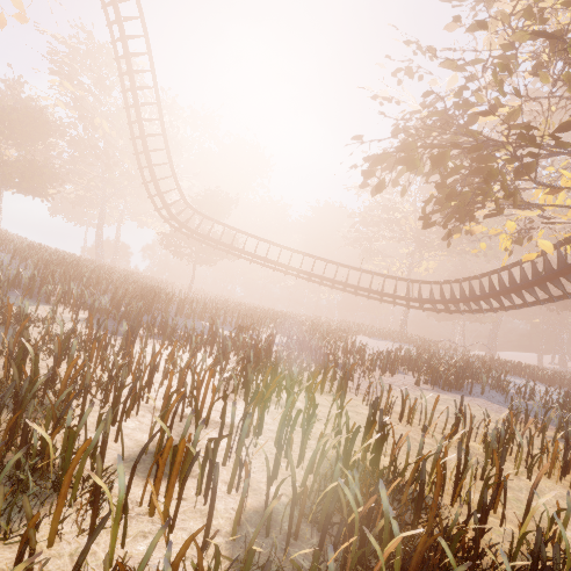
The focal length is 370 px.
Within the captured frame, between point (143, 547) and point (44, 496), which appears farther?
point (44, 496)

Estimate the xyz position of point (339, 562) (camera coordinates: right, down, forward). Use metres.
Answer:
(0.57, 2.93, 3.85)

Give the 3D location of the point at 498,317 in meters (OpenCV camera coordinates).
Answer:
(31.54, 4.78, 54.15)

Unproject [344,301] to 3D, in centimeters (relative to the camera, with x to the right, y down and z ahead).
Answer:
(1163, 318, 7279)

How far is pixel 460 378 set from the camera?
18240 mm

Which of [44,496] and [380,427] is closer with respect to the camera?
[44,496]

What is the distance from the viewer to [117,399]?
6.43 m

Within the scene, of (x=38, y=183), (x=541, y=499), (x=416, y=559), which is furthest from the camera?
(x=38, y=183)

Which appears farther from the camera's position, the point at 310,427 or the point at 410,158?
the point at 410,158

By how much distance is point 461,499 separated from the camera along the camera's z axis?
5.72 m

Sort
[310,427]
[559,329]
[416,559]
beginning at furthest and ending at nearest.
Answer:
[559,329]
[310,427]
[416,559]

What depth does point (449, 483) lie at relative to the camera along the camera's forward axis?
21.1ft

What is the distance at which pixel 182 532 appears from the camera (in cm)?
419

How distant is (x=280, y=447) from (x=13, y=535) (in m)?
3.24

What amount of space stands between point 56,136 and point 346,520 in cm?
5066

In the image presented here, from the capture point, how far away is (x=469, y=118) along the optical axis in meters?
11.1

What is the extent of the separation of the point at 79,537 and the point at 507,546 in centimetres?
571

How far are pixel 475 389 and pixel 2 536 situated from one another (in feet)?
66.0

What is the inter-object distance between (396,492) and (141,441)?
4.14m

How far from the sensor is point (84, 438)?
5854 mm

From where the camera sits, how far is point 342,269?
259 feet

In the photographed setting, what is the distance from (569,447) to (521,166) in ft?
22.3

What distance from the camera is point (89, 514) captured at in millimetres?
4178
